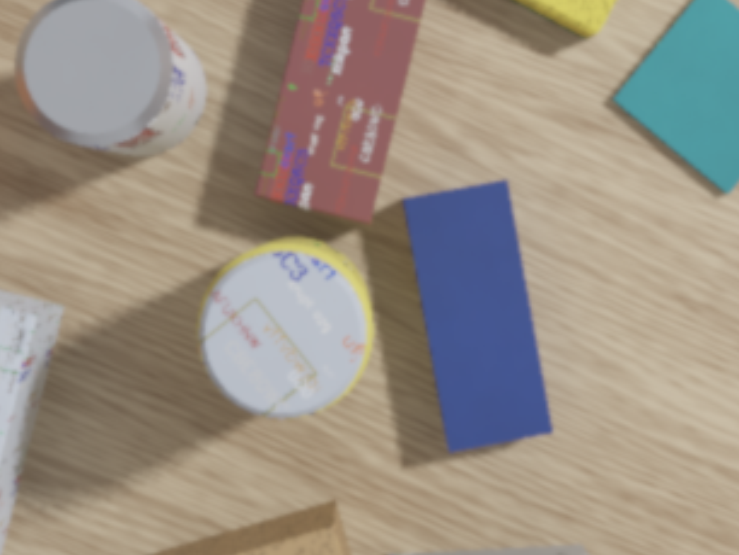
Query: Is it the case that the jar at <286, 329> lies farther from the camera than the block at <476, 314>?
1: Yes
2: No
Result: 2: No
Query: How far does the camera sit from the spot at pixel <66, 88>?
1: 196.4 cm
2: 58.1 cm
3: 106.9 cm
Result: 2: 58.1 cm
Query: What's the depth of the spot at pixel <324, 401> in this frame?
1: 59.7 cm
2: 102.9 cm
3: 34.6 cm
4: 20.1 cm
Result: 1: 59.7 cm
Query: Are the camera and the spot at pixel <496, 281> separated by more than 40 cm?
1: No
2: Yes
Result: 2: Yes
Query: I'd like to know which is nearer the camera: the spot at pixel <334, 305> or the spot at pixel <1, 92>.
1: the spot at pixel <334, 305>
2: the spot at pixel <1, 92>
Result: 1: the spot at pixel <334, 305>
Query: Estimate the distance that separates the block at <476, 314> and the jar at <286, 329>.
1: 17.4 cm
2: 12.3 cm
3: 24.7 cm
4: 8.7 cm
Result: 2: 12.3 cm
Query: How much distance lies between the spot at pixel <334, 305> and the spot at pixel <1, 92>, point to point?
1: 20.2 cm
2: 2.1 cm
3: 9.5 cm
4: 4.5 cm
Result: 1: 20.2 cm
